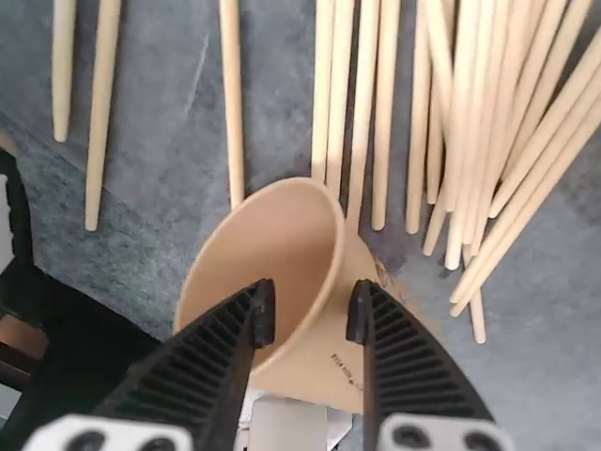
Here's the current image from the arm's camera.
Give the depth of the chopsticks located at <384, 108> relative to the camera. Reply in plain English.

14.8 cm or so.

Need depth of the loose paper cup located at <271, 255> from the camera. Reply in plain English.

I'd estimate 17.9 cm.

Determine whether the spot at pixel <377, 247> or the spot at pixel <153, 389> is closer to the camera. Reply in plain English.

Going with the spot at pixel <153, 389>.

